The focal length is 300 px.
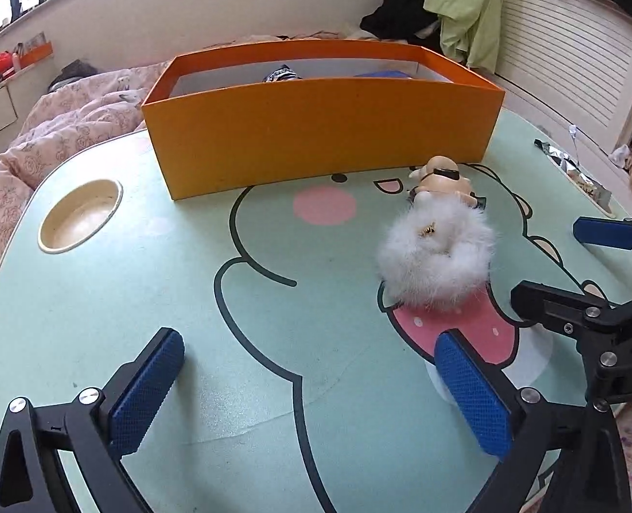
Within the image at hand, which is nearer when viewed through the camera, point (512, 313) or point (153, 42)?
point (512, 313)

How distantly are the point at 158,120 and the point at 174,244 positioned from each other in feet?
0.221

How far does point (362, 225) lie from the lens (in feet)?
0.525

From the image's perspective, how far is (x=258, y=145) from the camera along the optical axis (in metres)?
0.156

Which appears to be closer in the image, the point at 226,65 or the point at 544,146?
the point at 226,65

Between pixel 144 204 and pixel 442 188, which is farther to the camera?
pixel 144 204

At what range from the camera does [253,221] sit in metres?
0.160

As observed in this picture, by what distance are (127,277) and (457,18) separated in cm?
114.4

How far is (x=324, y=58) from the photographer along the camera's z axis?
22.7cm

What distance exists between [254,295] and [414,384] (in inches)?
3.04

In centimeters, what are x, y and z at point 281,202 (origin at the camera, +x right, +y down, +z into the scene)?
(-2.0, -3.1, 17.1)

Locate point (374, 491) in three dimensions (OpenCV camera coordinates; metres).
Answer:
(0.021, 0.081, 0.078)

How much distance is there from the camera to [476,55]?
2.524 feet

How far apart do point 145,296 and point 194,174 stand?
0.249 ft

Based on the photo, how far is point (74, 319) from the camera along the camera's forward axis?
4.39 inches

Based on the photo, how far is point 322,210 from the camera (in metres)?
0.167

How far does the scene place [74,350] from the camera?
0.101m
